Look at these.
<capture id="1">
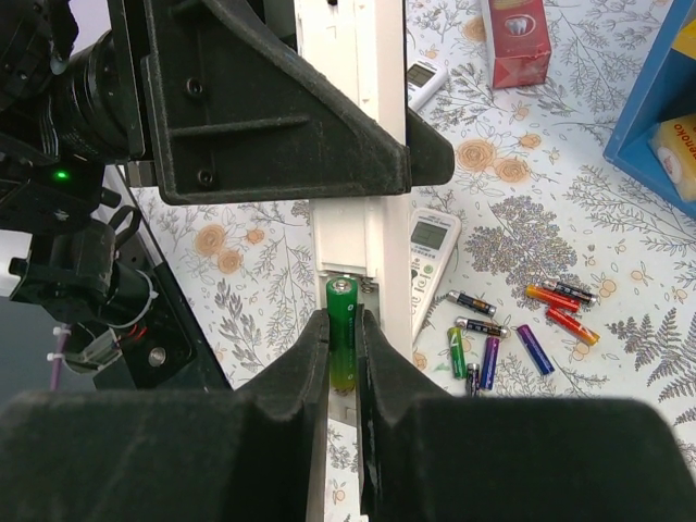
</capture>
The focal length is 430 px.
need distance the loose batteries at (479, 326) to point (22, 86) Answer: Around 337 millimeters.
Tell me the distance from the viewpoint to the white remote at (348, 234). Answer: Around 137 millimeters.
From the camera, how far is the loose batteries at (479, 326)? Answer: Around 365 millimeters.
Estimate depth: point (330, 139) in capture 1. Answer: Around 124 millimeters.
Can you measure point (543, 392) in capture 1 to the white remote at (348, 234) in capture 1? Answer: Around 280 millimeters.
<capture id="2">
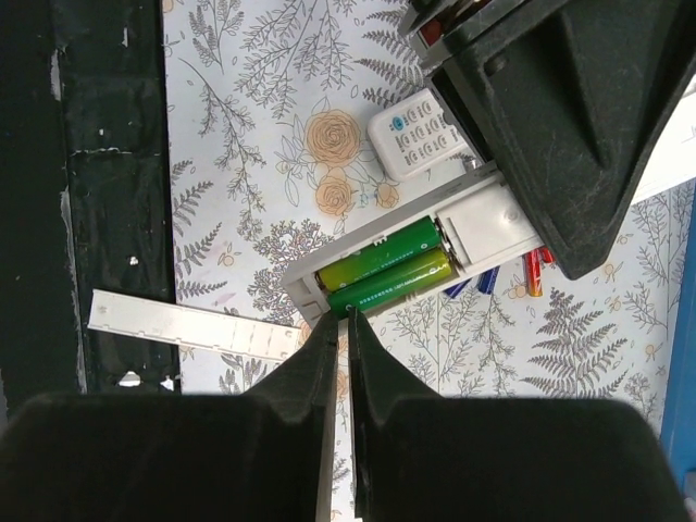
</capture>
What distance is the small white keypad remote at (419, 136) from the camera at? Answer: Around 291 millimeters.
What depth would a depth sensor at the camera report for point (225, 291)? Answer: Around 315 millimeters.
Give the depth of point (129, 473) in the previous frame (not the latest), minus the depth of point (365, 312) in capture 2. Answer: -121 millimeters.
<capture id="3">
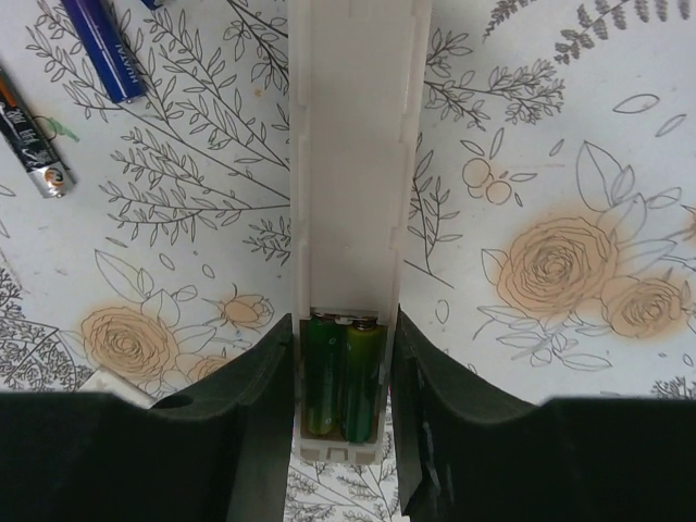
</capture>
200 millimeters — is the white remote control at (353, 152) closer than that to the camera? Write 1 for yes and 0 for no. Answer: 1
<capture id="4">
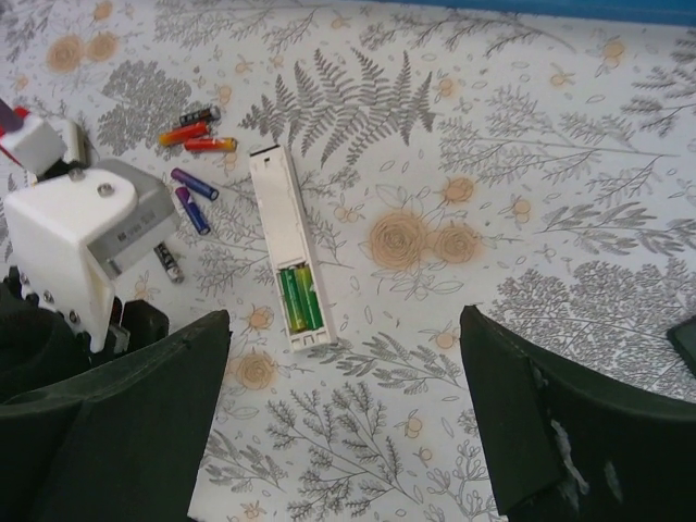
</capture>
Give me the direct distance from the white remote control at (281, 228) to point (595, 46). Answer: Around 259 millimeters.
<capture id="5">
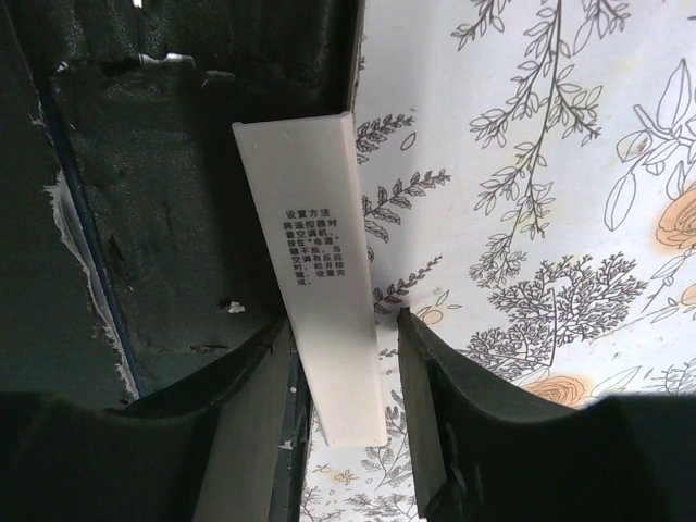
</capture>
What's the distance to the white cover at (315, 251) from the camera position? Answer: Around 120 millimeters.
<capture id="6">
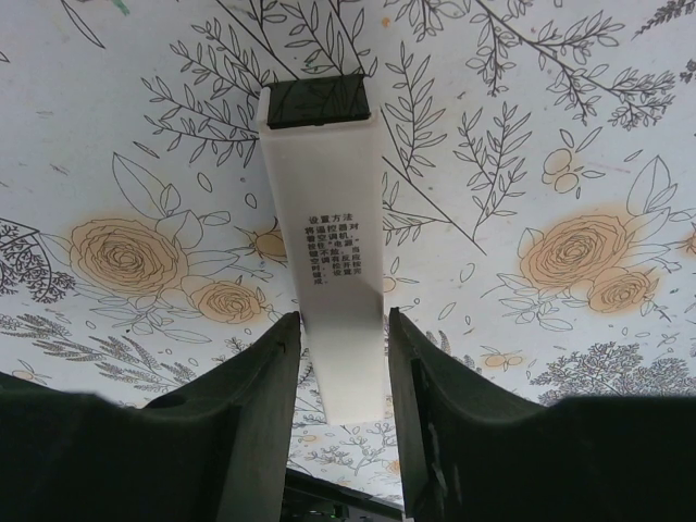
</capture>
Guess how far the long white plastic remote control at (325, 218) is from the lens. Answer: Around 116 millimeters.
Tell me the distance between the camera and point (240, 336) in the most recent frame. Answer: Around 193 millimeters.
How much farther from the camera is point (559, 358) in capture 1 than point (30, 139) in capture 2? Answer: 67 millimeters.
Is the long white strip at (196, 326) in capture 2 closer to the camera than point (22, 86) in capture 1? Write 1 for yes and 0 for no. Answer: 0
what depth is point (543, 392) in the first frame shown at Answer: Around 341 millimeters.
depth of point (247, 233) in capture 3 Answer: Around 151 millimeters.
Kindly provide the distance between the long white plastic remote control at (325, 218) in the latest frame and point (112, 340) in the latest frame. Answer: Around 131 millimeters.
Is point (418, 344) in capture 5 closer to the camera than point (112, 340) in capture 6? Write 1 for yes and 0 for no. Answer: 1
